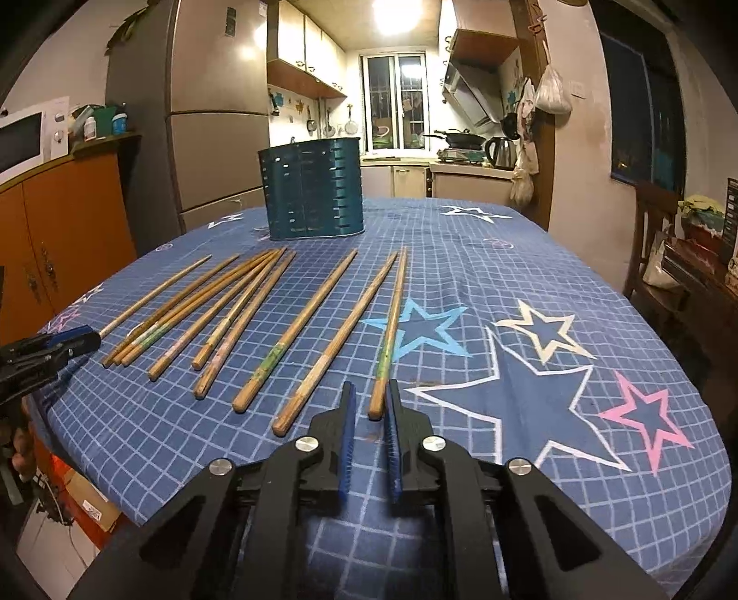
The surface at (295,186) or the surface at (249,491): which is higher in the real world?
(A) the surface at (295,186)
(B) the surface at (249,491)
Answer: (A) the surface at (295,186)
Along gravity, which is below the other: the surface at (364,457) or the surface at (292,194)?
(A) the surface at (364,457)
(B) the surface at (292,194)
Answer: (A) the surface at (364,457)
